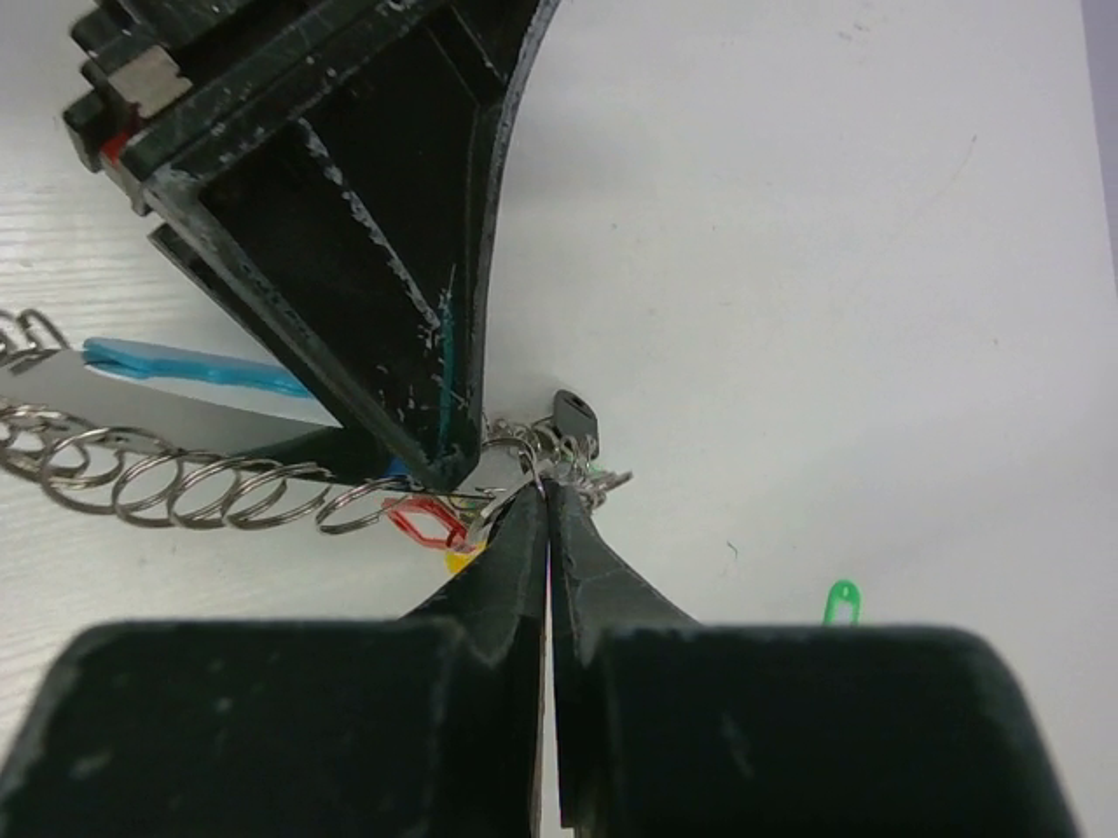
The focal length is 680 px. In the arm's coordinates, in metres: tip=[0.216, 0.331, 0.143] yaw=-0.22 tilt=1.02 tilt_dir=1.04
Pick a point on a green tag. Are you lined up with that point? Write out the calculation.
Green tag: at (844, 601)
Where the gripper would land if it went straight down: (401, 480)
Error right in the image ~ 0.241 m
Error up in the image ~ -0.069 m
Image right, in the arm's axes = (cos(yaw), sin(yaw)) = (cos(-0.22), sin(-0.22)) = (0.976, -0.218)
Image up, in the arm's axes = (-sin(yaw), cos(yaw)) = (0.218, 0.976)
Move = error right * image right + error up * image up = 0.241 * (0.976, -0.218) + (-0.069) * (0.218, 0.976) = (0.220, -0.120) m
New position = tip + move = (0.216, 0.331) + (0.220, -0.120) = (0.436, 0.211) m
Distance to move = sqrt(0.220**2 + (-0.120)**2) = 0.251 m
Lined up (within 0.02 m)? 0.251 >= 0.02, so no
